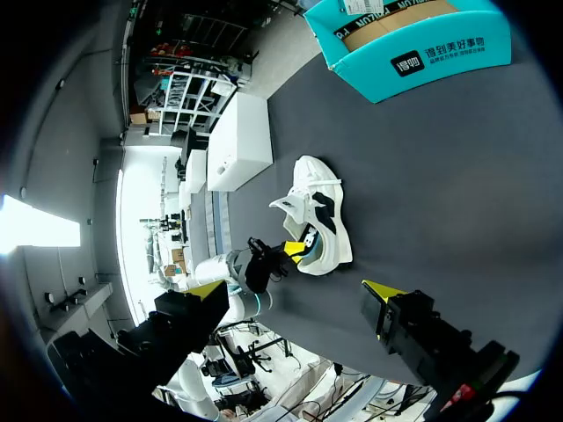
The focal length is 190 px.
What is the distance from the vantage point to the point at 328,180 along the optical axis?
408 mm

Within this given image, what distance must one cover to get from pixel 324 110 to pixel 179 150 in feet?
16.288

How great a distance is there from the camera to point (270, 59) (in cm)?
204.4

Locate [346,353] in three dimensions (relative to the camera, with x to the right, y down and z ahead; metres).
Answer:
(0.145, 0.390, 0.403)

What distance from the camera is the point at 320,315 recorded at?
1.578 feet

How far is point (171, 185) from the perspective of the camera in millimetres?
3825

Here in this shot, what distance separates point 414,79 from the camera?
0.225m

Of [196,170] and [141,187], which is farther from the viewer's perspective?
[141,187]

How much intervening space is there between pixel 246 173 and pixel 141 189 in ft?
14.709

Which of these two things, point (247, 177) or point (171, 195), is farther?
point (171, 195)

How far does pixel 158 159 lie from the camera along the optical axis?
11.978 feet

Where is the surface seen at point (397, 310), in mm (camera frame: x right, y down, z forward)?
(44, 41, 63)

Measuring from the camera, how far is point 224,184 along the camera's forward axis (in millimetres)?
763

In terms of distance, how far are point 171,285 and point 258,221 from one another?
134.3 centimetres

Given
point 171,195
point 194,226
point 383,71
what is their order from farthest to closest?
point 171,195 → point 194,226 → point 383,71

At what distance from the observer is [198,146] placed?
3.130 meters

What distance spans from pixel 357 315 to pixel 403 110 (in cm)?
47.3

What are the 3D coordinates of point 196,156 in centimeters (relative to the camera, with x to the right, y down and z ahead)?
(-89.4, -55.0, 144.9)

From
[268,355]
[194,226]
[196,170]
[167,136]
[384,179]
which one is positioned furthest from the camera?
[167,136]

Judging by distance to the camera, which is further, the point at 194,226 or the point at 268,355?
the point at 268,355

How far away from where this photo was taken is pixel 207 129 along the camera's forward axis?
13.187 ft

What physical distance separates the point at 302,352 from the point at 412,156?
2246 millimetres

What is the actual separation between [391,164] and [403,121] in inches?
3.81
